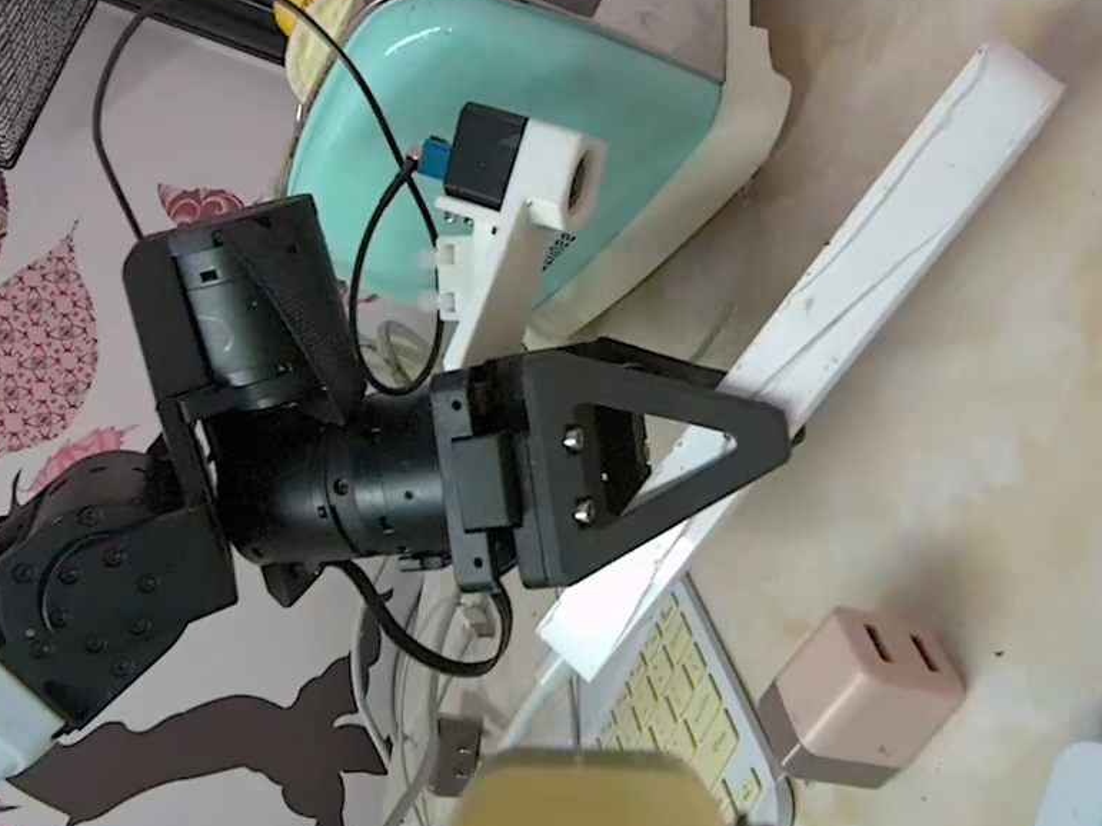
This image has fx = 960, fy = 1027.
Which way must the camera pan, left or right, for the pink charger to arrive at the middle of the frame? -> right
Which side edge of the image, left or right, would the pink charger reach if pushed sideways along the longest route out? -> left
